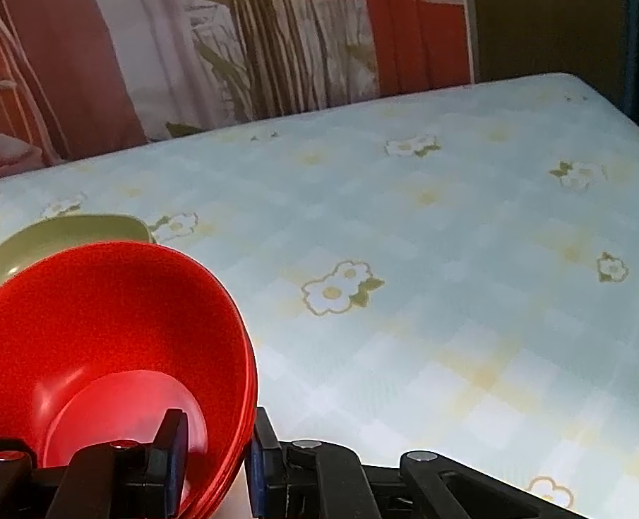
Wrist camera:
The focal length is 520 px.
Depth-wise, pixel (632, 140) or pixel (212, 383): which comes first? pixel (212, 383)
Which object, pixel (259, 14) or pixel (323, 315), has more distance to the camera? pixel (259, 14)
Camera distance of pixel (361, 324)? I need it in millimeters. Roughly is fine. 278
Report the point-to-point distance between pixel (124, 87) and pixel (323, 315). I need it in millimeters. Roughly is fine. 427
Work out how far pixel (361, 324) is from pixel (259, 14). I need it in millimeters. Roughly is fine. 382
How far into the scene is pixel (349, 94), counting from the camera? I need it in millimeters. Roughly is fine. 562
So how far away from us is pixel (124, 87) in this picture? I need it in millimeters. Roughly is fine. 565
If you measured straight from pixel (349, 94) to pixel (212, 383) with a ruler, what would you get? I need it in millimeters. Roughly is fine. 464
